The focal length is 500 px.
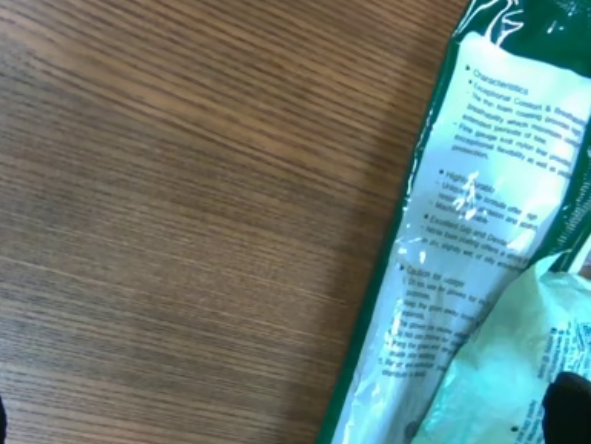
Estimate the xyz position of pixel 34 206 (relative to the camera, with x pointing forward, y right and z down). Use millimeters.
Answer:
(153, -81, -5)

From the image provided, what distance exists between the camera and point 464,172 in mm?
163

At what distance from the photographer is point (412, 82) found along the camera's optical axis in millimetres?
169

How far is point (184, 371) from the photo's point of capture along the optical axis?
17.2 centimetres

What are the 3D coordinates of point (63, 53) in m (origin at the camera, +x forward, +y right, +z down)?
(0.147, -0.069, -0.050)

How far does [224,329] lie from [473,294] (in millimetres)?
87

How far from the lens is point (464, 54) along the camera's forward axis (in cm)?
16.1

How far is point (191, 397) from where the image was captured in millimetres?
175

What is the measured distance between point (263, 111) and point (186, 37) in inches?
1.27

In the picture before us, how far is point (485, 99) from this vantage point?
0.163 metres

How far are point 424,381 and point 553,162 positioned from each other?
86mm

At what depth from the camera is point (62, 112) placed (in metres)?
0.150

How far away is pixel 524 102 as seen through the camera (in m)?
0.164
